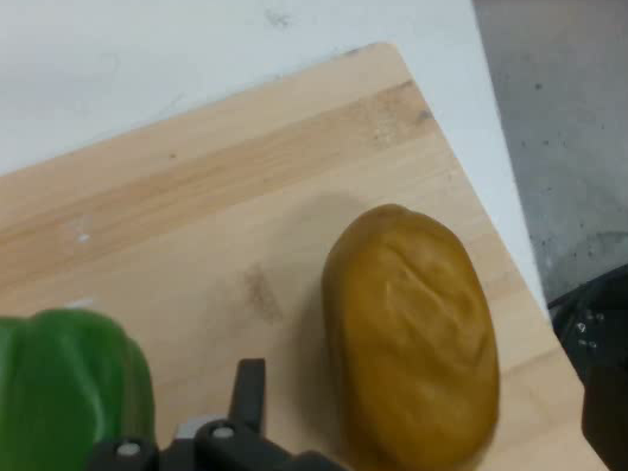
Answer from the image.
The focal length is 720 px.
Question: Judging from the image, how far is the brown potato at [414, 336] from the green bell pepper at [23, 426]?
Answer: roughly 11 centimetres

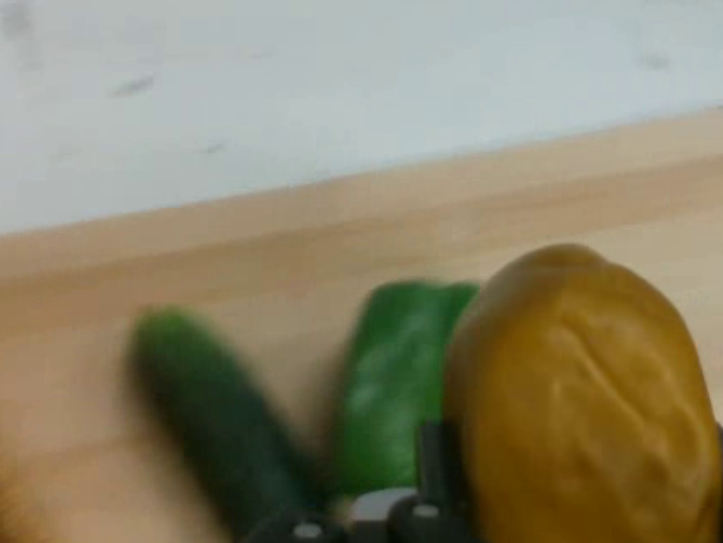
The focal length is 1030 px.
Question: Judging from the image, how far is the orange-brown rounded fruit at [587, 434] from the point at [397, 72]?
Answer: roughly 33 centimetres

